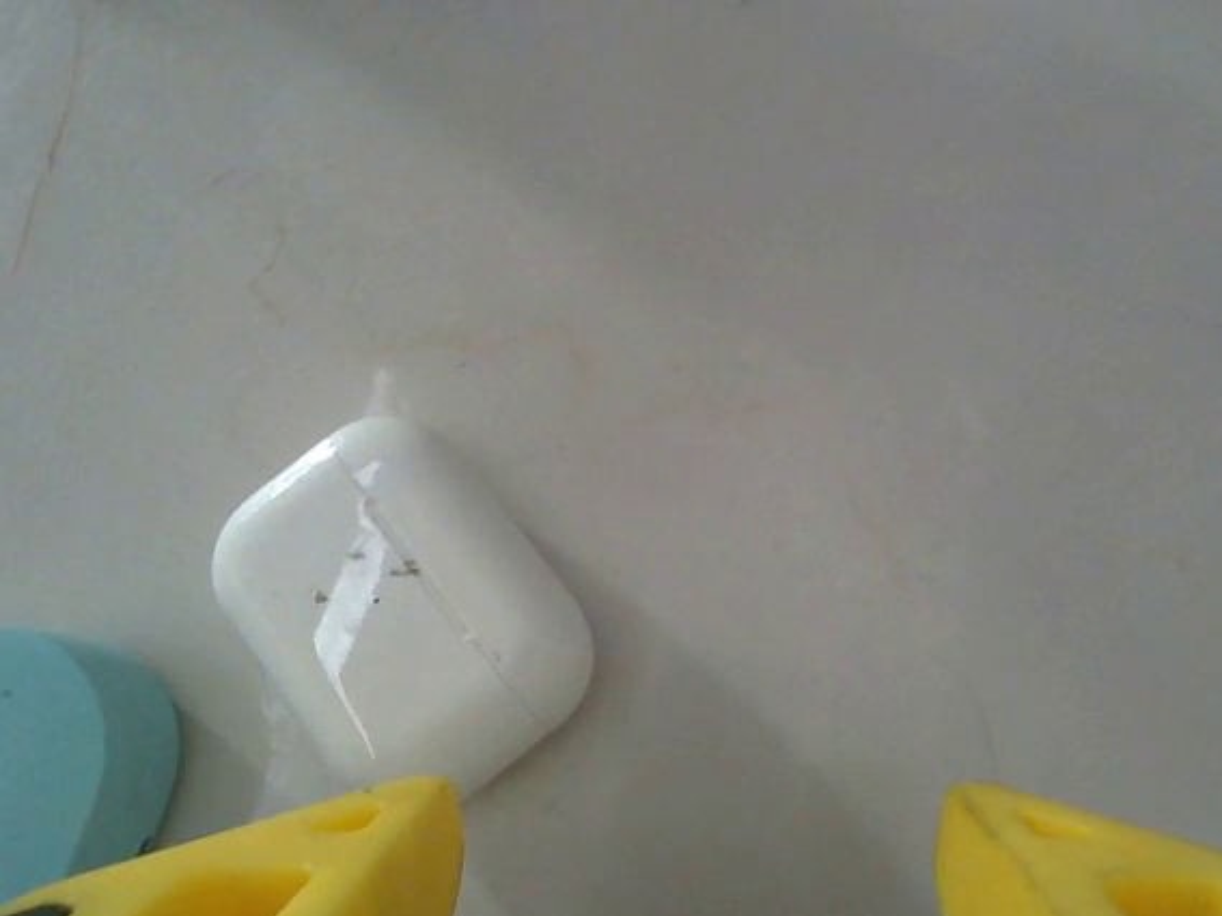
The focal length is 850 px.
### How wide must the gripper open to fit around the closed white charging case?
1.7 inches

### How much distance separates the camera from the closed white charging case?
5.1 inches

